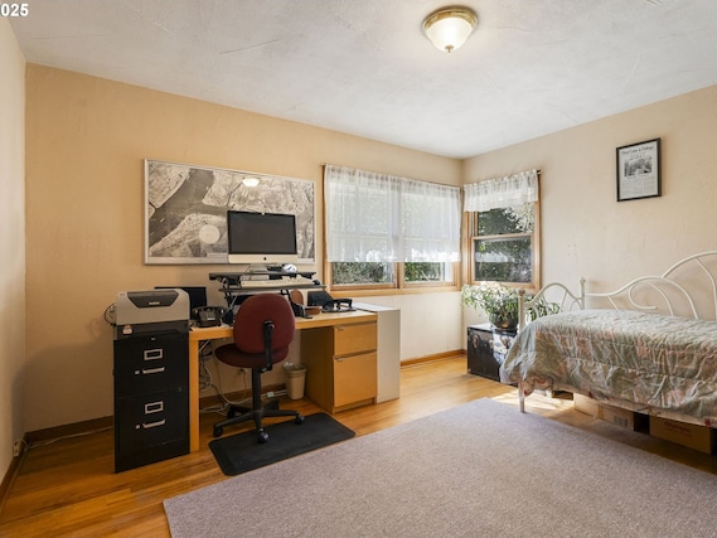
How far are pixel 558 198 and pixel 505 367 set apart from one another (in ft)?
6.16

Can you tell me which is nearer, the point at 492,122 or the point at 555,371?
the point at 555,371

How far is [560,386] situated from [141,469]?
8.76 feet

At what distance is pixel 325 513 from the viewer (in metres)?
1.74

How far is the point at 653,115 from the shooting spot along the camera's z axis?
298 cm

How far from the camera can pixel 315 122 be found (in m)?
3.53

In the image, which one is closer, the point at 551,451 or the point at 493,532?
the point at 493,532

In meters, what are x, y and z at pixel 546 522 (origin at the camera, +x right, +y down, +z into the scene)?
(0.83, 1.11, 1.62)

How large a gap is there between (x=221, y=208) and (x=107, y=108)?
0.99 meters

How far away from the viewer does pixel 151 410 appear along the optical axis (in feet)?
7.36

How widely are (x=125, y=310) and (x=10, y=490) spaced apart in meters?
1.02

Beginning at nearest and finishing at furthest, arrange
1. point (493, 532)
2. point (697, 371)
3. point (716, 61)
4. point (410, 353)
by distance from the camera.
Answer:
point (493, 532), point (697, 371), point (716, 61), point (410, 353)

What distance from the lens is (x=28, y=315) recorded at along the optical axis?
8.27ft

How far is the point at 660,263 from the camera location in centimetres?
296

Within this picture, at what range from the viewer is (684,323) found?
2.47 meters

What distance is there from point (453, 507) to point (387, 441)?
71 cm

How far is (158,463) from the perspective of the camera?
2.25m

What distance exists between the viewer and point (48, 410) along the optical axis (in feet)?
8.46

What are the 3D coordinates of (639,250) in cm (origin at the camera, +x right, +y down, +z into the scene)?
(239, -16, 309)

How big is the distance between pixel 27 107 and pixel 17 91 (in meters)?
0.22

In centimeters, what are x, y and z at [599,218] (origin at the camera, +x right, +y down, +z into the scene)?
(221, -46, 336)

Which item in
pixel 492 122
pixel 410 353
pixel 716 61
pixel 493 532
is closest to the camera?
pixel 493 532
